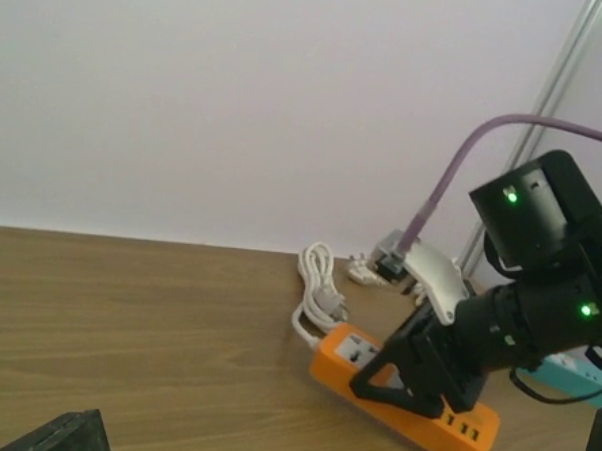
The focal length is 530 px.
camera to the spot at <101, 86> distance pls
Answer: about 0.563 meters
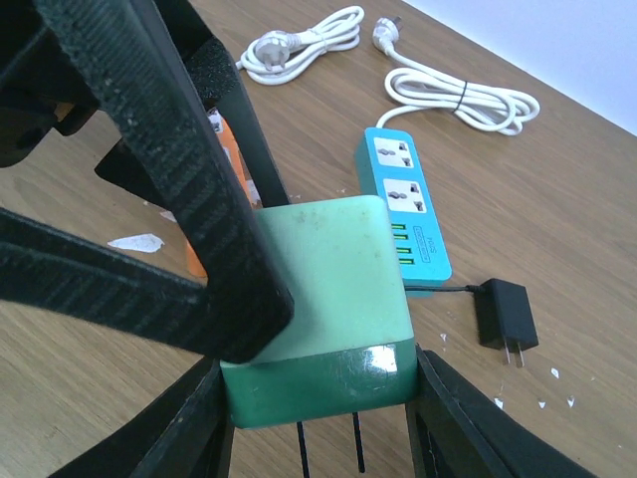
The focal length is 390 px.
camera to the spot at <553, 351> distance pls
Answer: about 0.316 meters
